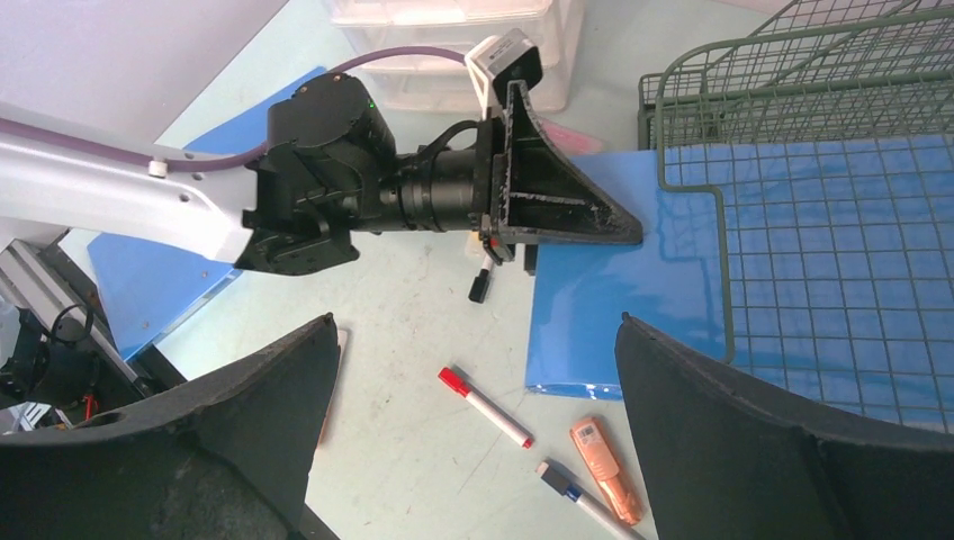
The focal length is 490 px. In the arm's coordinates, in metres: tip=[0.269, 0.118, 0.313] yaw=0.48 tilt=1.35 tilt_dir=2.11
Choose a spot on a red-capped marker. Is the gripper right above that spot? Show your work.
Red-capped marker: at (451, 379)
Going straight down, the gripper lands at: (565, 439)
Offset right in the picture ≈ -0.100 m
Offset up in the picture ≈ 0.053 m
Picture right, in the arm's axes = (cos(yaw), sin(yaw)) = (cos(0.48), sin(0.48)) = (0.887, 0.462)
Picture up, in the arm's axes = (-sin(yaw), cos(yaw)) = (-0.462, 0.887)
Move = offset right · picture right + offset up · picture up = -0.100 · (0.887, 0.462) + 0.053 · (-0.462, 0.887) = (-0.113, 0.001) m
Goal = tip + move = (0.269, 0.118) + (-0.113, 0.001) = (0.156, 0.119) m
Length of the move = √((-0.113)² + 0.001²) = 0.113 m
Lined up (within 0.02 m)? 0.113 ≥ 0.02, so no
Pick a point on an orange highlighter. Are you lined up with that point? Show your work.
Orange highlighter: at (614, 483)
Going straight down, the gripper lands at: (565, 439)
Offset right in the picture ≈ 0.037 m
Offset up in the picture ≈ -0.036 m
Picture right, in the arm's axes = (cos(yaw), sin(yaw)) = (cos(0.48), sin(0.48)) = (0.887, 0.462)
Picture up, in the arm's axes = (-sin(yaw), cos(yaw)) = (-0.462, 0.887)
Move = offset right · picture right + offset up · picture up = 0.037 · (0.887, 0.462) + (-0.036) · (-0.462, 0.887) = (0.049, -0.015) m
Goal = tip + move = (0.269, 0.118) + (0.049, -0.015) = (0.318, 0.103) m
Length of the move = √(0.049² + (-0.015)²) = 0.051 m
Lined up (within 0.02 m)? 0.051 ≥ 0.02, so no
